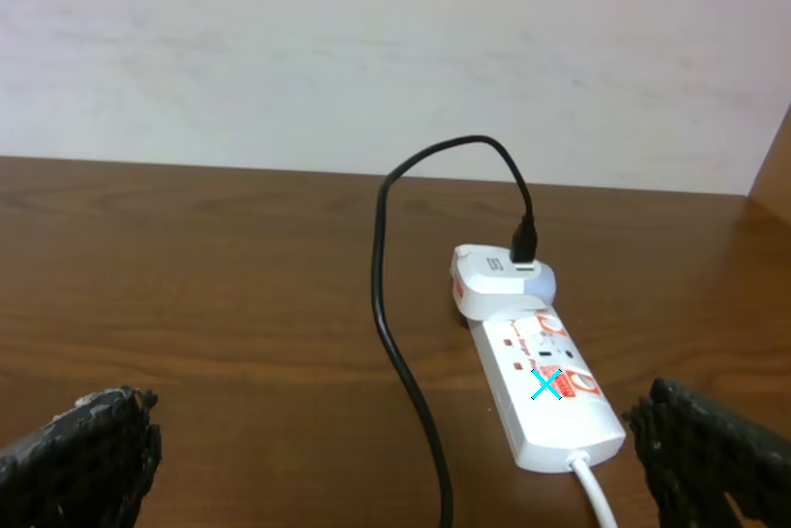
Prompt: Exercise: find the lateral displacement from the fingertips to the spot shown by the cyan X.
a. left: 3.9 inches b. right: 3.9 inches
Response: b.

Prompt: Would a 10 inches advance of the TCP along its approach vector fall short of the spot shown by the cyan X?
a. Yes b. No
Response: b.

